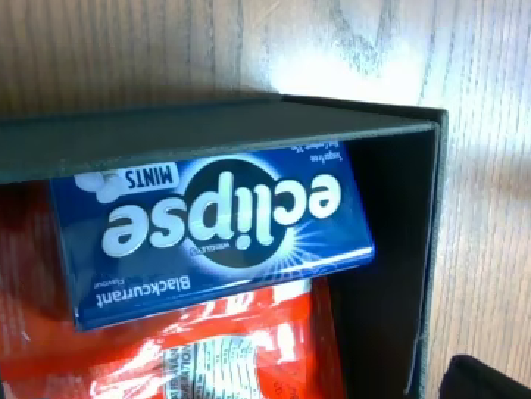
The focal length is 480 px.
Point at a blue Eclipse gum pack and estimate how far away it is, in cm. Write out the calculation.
Location: (189, 231)
Opposite edges: (61, 256), (359, 199)
Size in pixels = sqrt((359 - 61)^2 + (256 - 199)^2) = 303 px
Physical size ≈ 7.6 cm
Depth = focal length * physical size / size in pixels = 480 * 7.6 / 303 = 12.0 cm
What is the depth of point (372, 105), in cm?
13.3
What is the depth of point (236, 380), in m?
0.140
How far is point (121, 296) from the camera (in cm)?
10.8
